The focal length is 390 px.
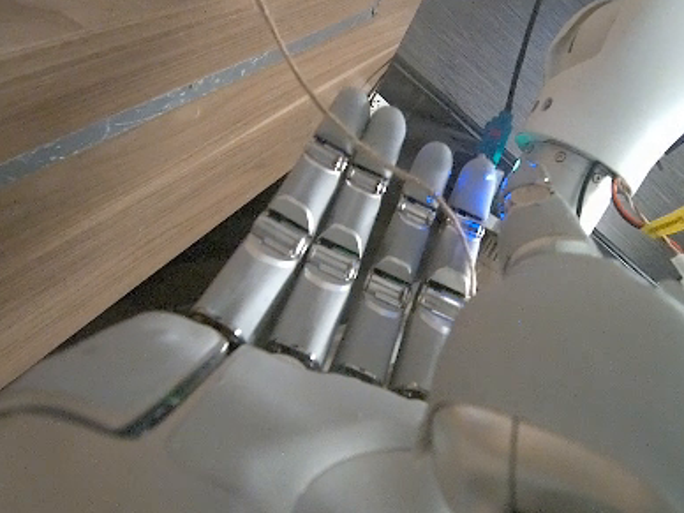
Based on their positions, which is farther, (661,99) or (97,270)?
(97,270)

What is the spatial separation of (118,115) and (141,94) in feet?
0.078

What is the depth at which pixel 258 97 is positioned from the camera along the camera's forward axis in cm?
49.8

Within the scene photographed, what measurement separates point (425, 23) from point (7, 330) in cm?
210.0

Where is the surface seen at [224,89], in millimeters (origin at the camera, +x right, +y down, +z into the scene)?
(-118, -158, 429)

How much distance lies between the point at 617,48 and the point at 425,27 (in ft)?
6.755

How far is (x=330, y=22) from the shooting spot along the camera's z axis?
52.6 centimetres

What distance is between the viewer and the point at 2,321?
37.4 centimetres

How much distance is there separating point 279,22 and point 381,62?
437 mm

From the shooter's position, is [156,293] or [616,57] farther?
[156,293]

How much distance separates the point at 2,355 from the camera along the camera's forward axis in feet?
1.323

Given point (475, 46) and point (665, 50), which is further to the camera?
point (475, 46)

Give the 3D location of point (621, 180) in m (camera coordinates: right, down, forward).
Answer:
(0.151, -0.038, 0.201)

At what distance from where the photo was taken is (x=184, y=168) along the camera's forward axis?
0.462 meters

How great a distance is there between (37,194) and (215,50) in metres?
0.183

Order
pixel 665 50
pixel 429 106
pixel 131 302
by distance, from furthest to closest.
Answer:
1. pixel 429 106
2. pixel 131 302
3. pixel 665 50

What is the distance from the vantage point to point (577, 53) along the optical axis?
21.9cm

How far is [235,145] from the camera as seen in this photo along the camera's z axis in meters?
0.525

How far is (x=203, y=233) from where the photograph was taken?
620 mm

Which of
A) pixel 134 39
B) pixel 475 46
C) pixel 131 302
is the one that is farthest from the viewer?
pixel 475 46

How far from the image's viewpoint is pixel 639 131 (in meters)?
0.193

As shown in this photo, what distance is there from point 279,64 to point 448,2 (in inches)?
69.26

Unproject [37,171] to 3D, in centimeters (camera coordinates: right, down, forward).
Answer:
(-21.4, -5.4, 30.5)
